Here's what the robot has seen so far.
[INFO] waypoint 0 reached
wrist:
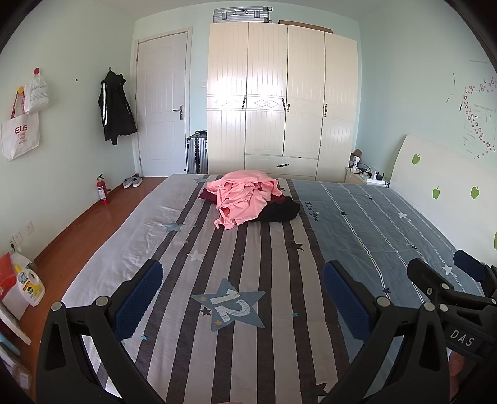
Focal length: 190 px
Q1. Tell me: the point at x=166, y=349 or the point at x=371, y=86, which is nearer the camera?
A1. Should be the point at x=166, y=349.

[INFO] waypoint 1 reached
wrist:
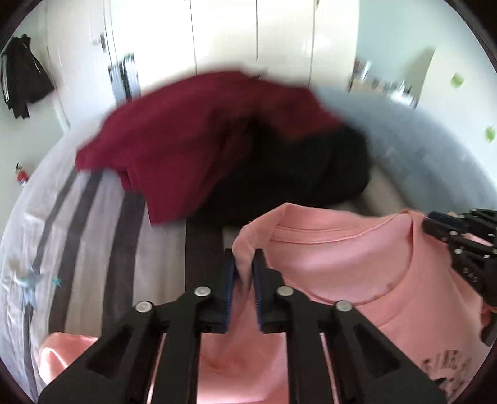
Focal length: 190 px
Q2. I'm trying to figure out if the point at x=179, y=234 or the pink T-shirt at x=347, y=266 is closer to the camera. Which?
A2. The nearer one is the pink T-shirt at x=347, y=266.

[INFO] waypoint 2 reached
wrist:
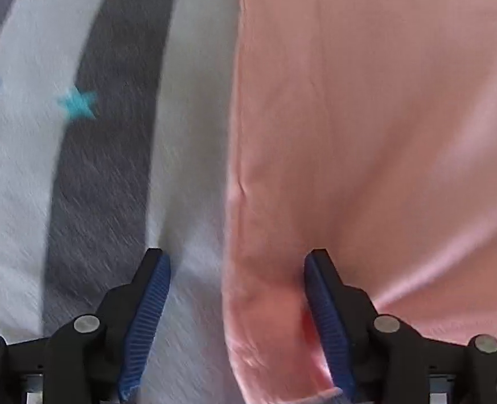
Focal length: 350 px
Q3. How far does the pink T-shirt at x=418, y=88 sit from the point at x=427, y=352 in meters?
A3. They're about 0.12 meters apart.

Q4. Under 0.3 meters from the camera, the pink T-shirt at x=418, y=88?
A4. Yes

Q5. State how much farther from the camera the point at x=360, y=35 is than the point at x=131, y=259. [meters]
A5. My estimate is 0.03 meters.

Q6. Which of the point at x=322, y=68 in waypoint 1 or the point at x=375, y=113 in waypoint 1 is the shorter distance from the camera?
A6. I'd say the point at x=375, y=113 in waypoint 1.

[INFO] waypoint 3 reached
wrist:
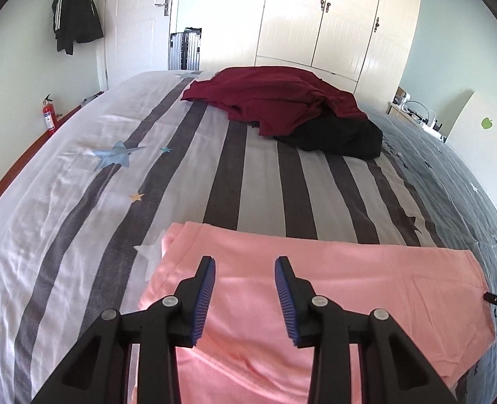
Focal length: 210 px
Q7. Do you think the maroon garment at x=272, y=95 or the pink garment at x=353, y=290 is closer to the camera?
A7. The pink garment is closest.

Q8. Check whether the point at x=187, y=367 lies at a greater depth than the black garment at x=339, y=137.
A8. No

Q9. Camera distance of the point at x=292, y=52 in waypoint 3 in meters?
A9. Estimated at 1.13 meters.

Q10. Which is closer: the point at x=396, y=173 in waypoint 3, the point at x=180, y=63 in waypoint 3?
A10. The point at x=396, y=173 in waypoint 3, I think.

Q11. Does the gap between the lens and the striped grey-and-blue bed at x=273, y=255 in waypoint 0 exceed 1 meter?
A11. No

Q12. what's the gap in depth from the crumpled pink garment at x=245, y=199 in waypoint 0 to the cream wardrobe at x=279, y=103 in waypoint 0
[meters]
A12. 0.82 meters behind.

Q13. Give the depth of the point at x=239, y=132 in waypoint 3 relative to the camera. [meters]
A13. 0.40 meters from the camera.

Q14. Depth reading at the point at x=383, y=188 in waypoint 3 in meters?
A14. The point at x=383, y=188 in waypoint 3 sits about 0.35 meters away.

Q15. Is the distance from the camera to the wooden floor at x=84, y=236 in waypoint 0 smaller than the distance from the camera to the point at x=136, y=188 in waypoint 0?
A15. Yes

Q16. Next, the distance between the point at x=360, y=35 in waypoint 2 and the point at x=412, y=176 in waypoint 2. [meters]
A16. 0.07 meters or so.

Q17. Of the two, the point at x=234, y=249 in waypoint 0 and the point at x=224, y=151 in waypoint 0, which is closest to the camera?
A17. The point at x=234, y=249 in waypoint 0, I think.

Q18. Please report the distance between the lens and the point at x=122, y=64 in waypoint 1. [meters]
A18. Approximately 0.91 meters.

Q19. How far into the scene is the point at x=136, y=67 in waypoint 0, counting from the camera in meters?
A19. Close to 1.86 meters.

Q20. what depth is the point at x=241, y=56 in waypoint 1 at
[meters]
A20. It's 1.00 meters away.

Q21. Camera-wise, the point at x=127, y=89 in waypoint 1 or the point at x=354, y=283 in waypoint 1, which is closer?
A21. Closer: the point at x=354, y=283 in waypoint 1

